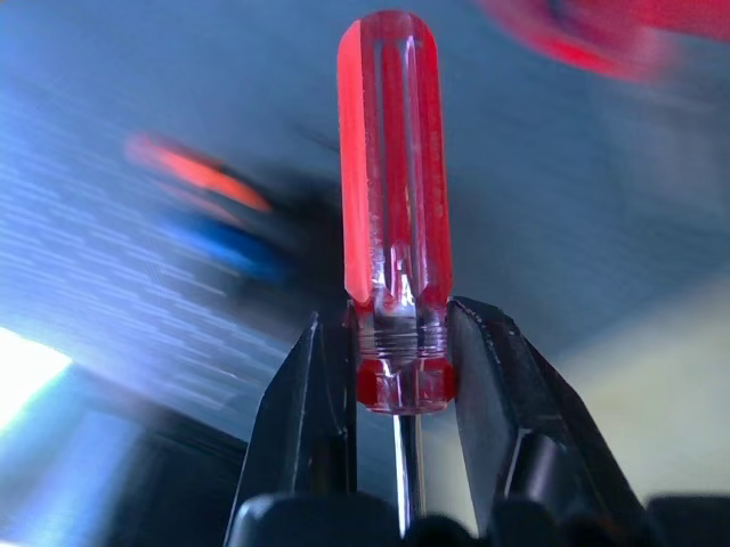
pixel (205, 23) distance from lens: 22.9cm
pixel (569, 105) distance to camera: 24.2cm
the slim translucent red-handled screwdriver at (395, 204) ↔ pixel (185, 48) distance: 20.2cm
distant one of the slim translucent red-handled screwdriver at (395, 204), pixel (185, 48): pixel (185, 48)
spatial distance pixel (397, 225) to pixel (205, 121): 21.0cm
range to pixel (397, 225): 10.0cm
pixel (61, 117) camera distance: 26.5cm
spatial distance pixel (61, 117) to pixel (273, 108): 12.8cm
